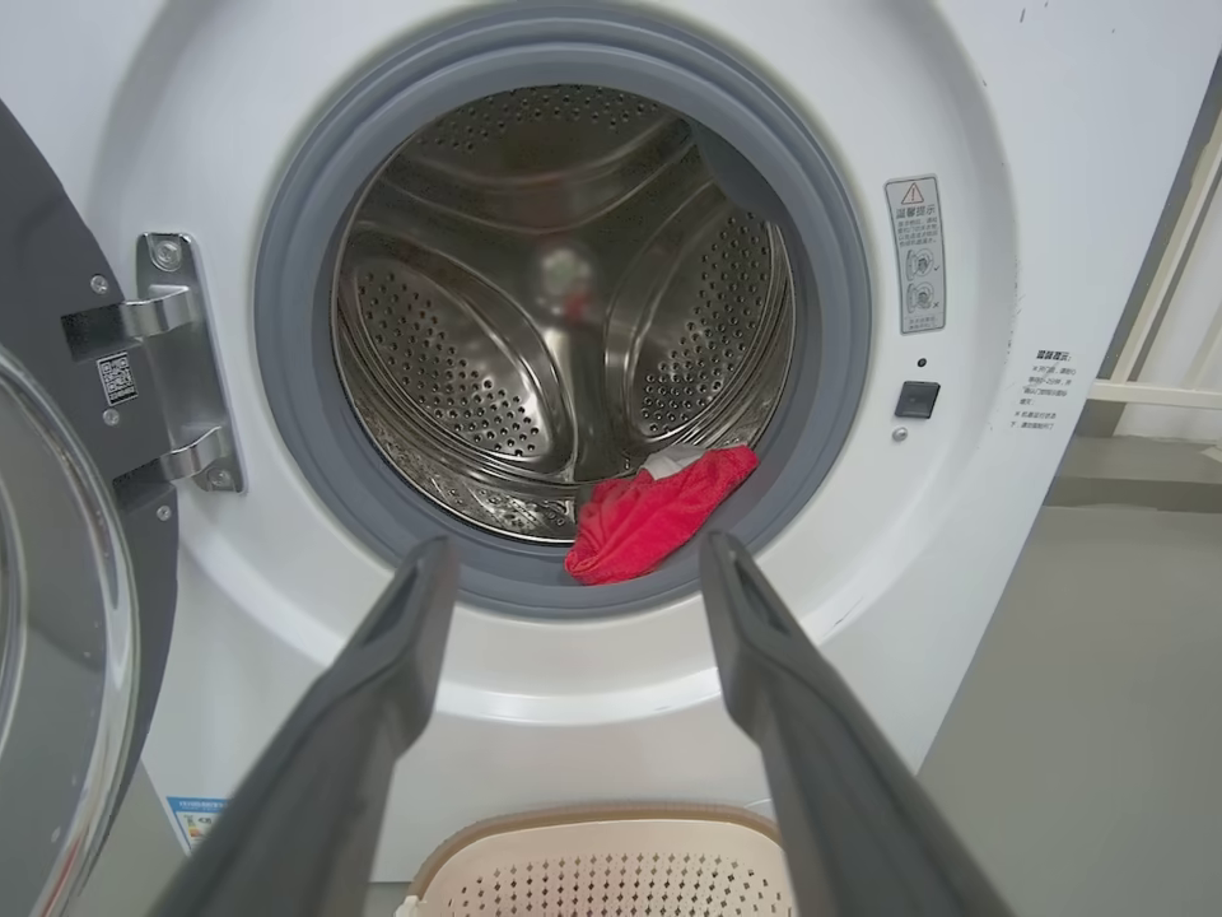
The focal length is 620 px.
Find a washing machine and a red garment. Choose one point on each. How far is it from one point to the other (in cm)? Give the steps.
Washing machine: at (982, 129), depth: about 29.3 cm
Red garment: at (657, 516), depth: about 43.9 cm
Gap across the image: about 24.2 cm
Depth gap = 43.9 - 29.3 = 14.6 cm
Straight-line distance = sqrt(gap across the image^2 + depth gap^2) = sqrt(24.2^2 + 14.6^2) = 28.3 cm
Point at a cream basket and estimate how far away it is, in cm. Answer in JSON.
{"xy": [598, 865], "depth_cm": 49.6}
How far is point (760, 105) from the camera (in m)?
0.291
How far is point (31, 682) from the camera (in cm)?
22.9
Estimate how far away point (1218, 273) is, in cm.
136.4
